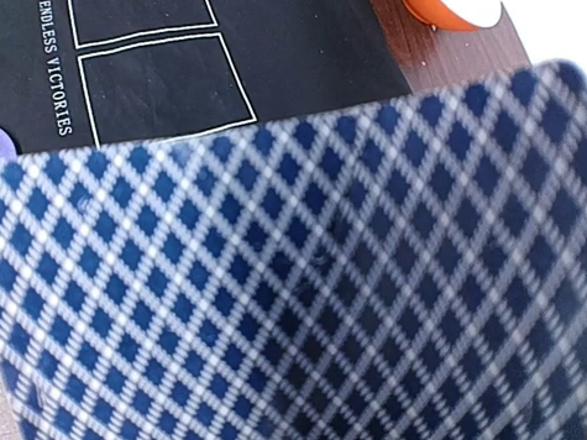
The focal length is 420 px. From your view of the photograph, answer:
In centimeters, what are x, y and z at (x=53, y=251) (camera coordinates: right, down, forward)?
(-2.1, 0.3, 3.2)

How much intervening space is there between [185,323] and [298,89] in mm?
250

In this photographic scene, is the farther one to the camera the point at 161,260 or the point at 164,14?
the point at 164,14

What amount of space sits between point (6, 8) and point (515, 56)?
0.511 metres

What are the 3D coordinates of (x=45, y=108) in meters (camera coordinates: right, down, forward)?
(-0.142, -0.063, 0.204)

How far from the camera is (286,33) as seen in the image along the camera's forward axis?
27.6 centimetres

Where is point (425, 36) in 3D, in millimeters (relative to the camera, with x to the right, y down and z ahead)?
(127, -172, 357)

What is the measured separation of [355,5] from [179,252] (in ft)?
1.088

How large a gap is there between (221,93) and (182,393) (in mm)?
231

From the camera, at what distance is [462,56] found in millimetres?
378

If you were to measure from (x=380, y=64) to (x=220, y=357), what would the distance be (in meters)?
0.304

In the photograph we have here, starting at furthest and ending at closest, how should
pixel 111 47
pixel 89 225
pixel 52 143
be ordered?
pixel 111 47
pixel 52 143
pixel 89 225

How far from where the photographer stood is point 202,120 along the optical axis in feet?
0.779

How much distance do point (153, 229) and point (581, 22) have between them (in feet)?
1.794

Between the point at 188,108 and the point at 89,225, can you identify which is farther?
the point at 188,108

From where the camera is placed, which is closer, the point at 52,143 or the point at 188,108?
the point at 52,143

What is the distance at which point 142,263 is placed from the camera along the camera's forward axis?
3.5cm

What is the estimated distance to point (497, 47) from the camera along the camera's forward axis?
41.4 centimetres

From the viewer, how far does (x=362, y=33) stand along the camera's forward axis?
0.997 ft

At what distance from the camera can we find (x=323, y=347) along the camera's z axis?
40mm

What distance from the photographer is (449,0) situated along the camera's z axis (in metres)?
0.307

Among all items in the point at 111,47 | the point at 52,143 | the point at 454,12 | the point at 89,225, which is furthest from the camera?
the point at 454,12

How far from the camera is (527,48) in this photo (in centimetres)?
45.0
